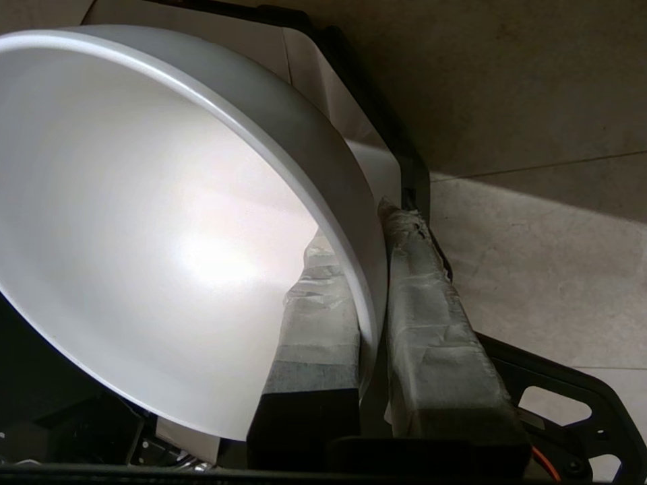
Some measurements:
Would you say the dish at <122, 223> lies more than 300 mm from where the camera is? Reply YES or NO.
NO.
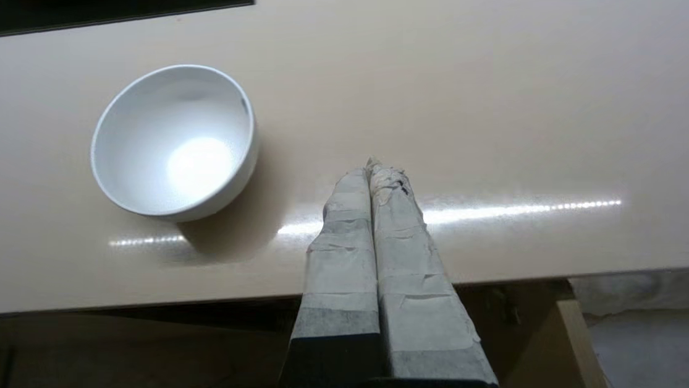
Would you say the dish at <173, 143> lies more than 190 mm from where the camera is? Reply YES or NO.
YES.
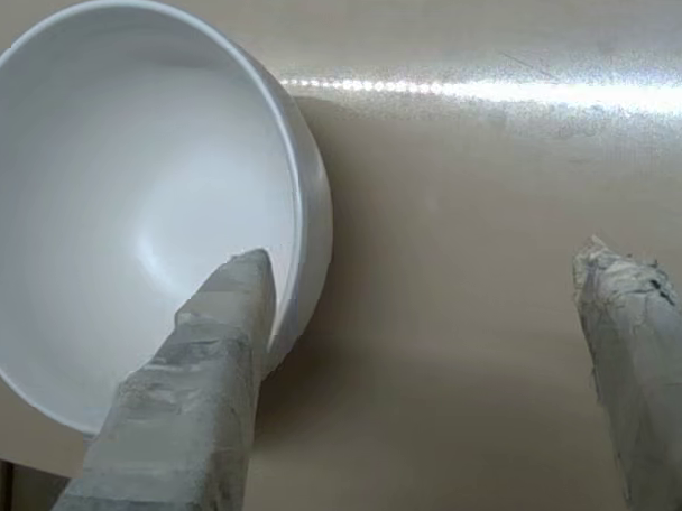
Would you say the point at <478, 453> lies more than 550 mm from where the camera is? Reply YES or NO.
NO.
